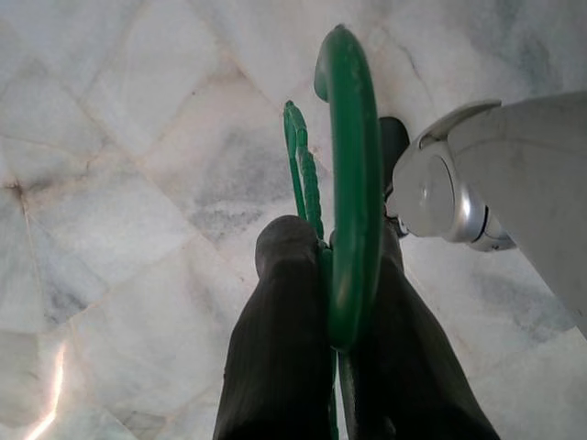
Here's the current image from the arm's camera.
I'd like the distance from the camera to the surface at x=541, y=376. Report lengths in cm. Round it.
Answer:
approx. 66 centimetres
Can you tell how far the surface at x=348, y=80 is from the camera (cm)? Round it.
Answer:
approx. 6 centimetres
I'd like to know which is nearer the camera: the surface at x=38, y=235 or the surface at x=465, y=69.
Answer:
the surface at x=465, y=69
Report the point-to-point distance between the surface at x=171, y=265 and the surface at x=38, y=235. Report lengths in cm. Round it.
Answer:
approx. 28 centimetres
